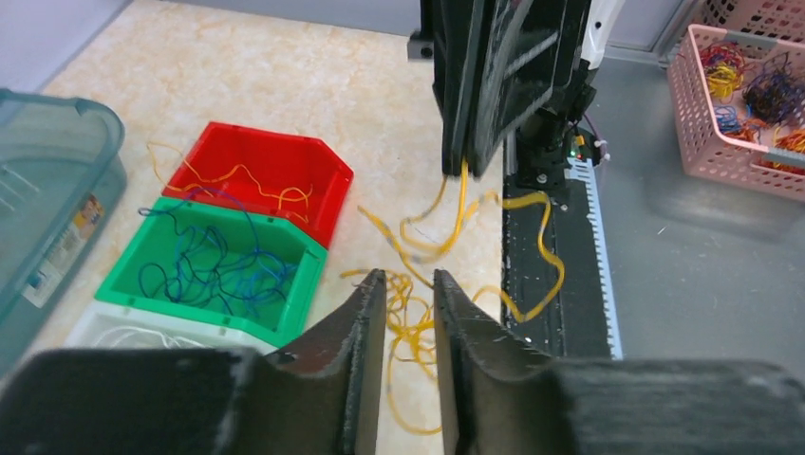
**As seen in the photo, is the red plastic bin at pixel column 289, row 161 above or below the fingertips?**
Above.

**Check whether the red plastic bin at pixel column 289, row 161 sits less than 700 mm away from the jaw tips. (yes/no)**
Yes.

